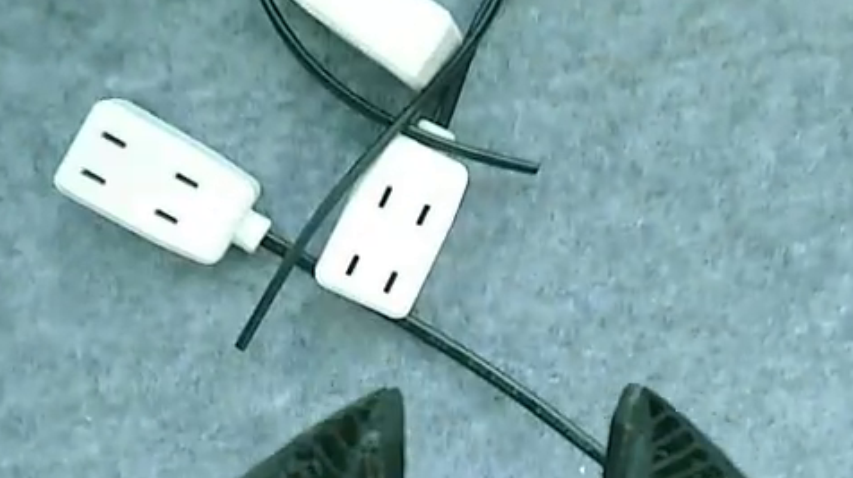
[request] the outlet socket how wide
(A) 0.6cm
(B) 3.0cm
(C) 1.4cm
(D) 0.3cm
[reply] (B) 3.0cm
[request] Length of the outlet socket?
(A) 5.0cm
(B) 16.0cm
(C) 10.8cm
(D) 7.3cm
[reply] (A) 5.0cm
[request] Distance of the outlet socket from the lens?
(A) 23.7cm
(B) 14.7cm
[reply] (A) 23.7cm
